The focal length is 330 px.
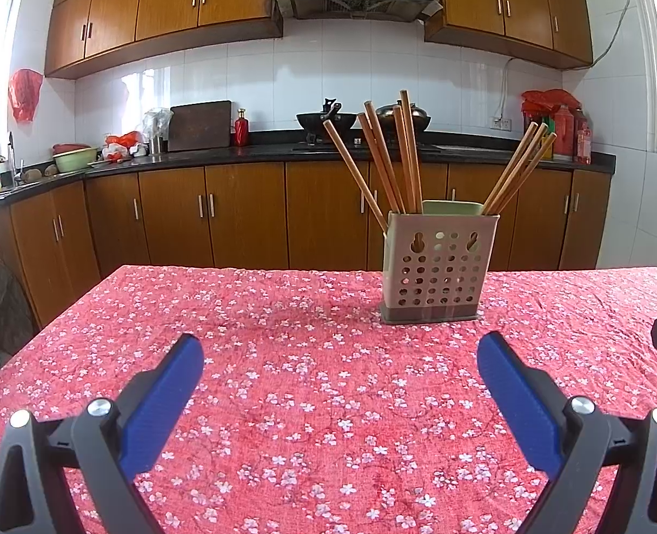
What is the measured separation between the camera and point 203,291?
458 mm

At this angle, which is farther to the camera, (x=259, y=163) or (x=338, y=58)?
(x=338, y=58)

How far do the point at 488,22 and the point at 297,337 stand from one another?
1.820 m

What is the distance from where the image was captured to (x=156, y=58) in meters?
1.588

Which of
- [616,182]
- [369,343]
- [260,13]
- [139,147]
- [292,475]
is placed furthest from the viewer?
[139,147]

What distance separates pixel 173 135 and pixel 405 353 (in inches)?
75.27

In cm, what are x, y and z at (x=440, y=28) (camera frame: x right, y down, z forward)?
(57.9, -123.2, 133.1)

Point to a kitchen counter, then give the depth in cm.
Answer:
[235, 152], 146.4 cm

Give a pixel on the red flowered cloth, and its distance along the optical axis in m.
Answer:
(322, 422), 0.251 m

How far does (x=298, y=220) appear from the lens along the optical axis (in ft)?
4.750

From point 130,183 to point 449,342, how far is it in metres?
1.557

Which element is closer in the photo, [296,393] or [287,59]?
[296,393]

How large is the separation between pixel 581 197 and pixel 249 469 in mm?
1941

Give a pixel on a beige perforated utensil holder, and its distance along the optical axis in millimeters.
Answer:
[432, 268], 361 millimeters

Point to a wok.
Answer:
(322, 119)

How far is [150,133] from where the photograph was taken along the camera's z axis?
65.65 inches

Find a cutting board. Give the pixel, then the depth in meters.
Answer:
[200,125], 1.705 meters

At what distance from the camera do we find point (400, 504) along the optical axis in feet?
0.577

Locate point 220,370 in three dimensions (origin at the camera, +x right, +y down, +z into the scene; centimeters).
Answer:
(-10.6, 10.3, 30.6)

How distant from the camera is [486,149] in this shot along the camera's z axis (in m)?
1.822

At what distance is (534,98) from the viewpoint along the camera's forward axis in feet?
5.212

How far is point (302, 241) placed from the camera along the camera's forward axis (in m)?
1.488
